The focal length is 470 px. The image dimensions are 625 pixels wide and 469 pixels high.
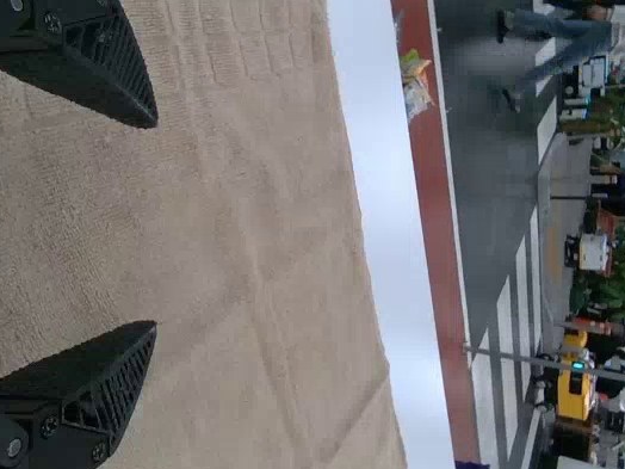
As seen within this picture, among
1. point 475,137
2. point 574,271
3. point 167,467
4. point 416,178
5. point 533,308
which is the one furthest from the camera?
point 574,271

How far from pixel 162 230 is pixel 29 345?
0.088 m

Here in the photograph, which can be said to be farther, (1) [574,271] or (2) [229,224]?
(1) [574,271]

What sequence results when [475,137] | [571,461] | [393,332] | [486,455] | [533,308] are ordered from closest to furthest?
[393,332], [475,137], [486,455], [533,308], [571,461]

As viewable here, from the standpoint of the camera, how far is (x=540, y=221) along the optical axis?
6.356 metres

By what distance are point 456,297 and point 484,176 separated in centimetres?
118.5

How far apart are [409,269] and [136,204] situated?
1.291ft

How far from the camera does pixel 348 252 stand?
45.5 centimetres

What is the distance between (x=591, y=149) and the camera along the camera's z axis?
9179 mm

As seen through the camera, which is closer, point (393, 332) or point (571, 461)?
point (393, 332)

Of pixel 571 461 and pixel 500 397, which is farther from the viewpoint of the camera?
pixel 571 461

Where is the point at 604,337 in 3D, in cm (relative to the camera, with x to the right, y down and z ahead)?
(533.2, 188.0, 831.8)

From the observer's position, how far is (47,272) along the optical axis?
22.0 cm

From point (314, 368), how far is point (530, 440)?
7581mm

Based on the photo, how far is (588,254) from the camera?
8220mm

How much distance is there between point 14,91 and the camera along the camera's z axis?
0.670 feet

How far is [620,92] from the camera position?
25.698ft

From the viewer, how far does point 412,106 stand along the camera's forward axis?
6.458 ft

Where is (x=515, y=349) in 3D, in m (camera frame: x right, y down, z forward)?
(2.392, 1.348, 5.420)

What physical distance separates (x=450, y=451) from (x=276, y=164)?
0.622 meters

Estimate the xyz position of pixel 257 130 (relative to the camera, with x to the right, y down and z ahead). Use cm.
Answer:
(-3.9, -7.4, 33.5)

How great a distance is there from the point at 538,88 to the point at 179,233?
6.695 meters

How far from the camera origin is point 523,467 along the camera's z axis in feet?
20.568
